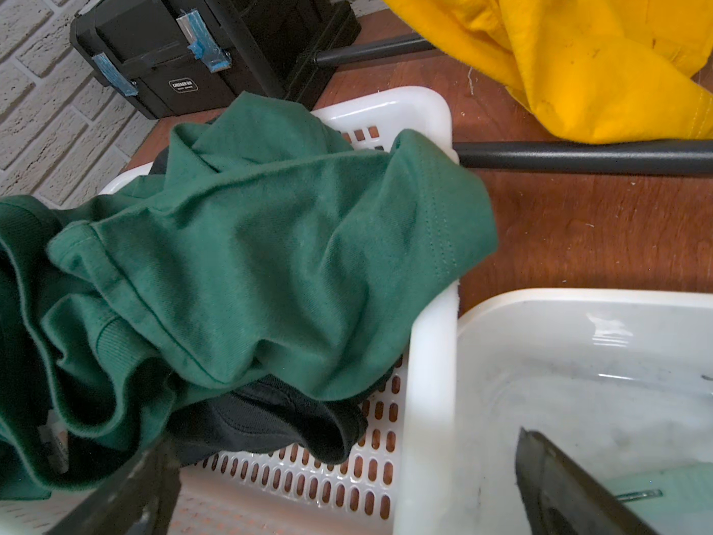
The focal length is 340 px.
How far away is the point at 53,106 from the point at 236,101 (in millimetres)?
644

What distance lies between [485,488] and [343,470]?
0.271 feet

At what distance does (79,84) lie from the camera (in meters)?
0.633

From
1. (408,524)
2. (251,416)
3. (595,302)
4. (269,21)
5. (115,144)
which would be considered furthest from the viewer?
(115,144)

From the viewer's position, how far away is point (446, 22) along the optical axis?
182mm

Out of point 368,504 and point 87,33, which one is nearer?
point 368,504

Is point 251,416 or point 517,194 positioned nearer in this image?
point 251,416

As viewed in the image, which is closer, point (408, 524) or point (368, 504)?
point (408, 524)

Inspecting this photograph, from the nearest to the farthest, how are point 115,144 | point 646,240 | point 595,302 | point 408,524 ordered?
point 408,524 < point 595,302 < point 646,240 < point 115,144

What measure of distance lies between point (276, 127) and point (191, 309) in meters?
0.114

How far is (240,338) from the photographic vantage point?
13.8 centimetres

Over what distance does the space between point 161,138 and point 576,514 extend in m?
0.729

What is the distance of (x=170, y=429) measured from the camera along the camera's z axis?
0.196 m

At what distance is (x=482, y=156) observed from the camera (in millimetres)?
257

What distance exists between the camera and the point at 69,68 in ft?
2.019

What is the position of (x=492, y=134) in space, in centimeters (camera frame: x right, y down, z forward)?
(11.9, -10.9, 30.0)

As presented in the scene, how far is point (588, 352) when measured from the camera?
0.596ft

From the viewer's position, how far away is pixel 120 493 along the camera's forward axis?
6.8 cm

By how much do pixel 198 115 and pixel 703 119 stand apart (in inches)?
25.45

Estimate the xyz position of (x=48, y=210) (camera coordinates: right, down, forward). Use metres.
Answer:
(-0.149, -0.025, 0.162)

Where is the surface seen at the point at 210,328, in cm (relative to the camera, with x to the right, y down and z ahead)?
(-6.6, 2.5, 15.3)

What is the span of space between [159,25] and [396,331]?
0.543 m

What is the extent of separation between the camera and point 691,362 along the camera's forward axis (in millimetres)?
163
